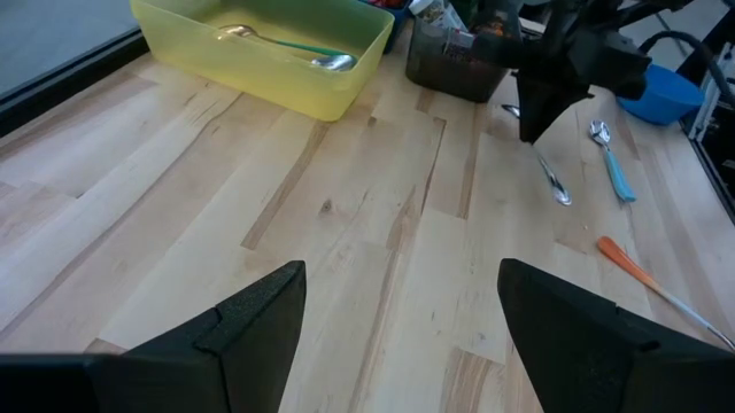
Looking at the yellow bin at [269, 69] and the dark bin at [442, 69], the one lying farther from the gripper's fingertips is the dark bin.
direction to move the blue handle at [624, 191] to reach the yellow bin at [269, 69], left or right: left
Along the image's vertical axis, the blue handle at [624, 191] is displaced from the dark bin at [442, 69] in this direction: down.
